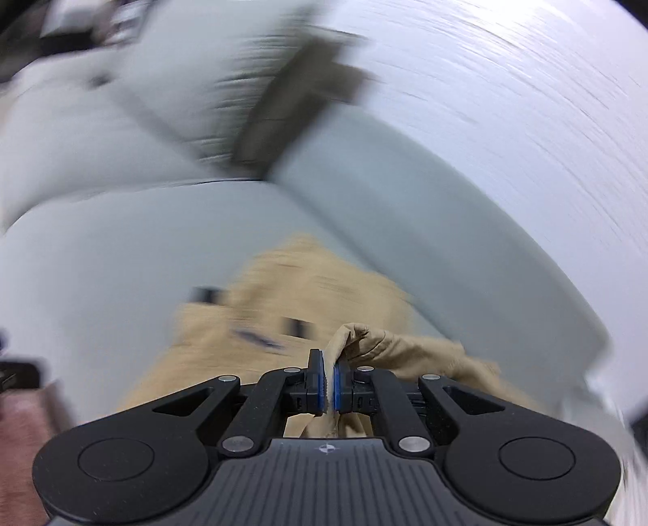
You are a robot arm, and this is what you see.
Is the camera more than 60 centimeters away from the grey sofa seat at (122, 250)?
Nope
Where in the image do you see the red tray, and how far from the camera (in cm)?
This photo doesn't show any red tray.
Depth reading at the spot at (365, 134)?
62.0 centimeters
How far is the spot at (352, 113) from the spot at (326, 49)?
18.7 centimeters
